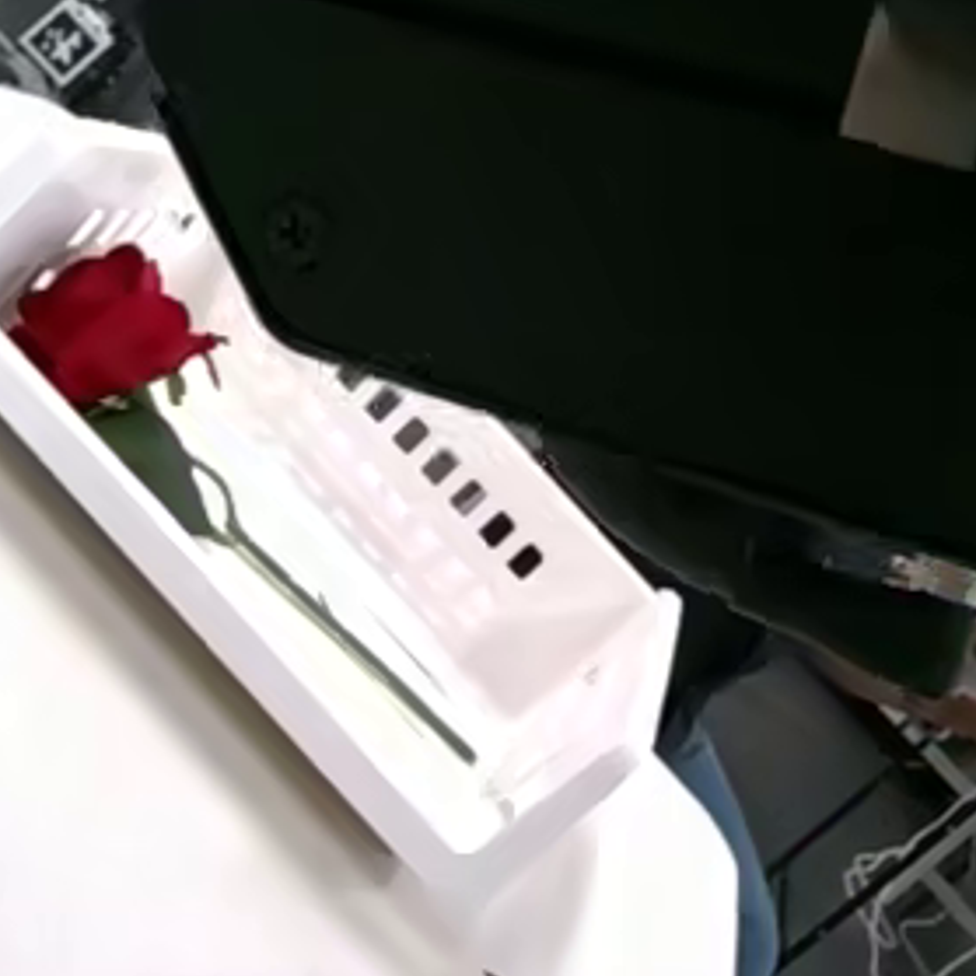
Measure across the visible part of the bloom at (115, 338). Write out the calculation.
Real size ≈ 6.3 cm
Edge pixels: (60, 274), (151, 380)
Apparent size = sqrt((151 - 60)^2 + (380 - 274)^2) = 140 px
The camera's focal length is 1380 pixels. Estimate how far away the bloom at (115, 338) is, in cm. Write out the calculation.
Distance = focal length * real size / apparent size = 1380 * 6.3 / 140 = 62.1 cm
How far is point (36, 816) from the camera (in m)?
0.44
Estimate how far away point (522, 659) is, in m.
0.78
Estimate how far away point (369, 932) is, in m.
0.54
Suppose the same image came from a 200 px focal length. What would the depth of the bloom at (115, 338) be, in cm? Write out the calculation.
Distance = focal length * real size / apparent size = 200 * 6.3 / 140 = 9.0 cm
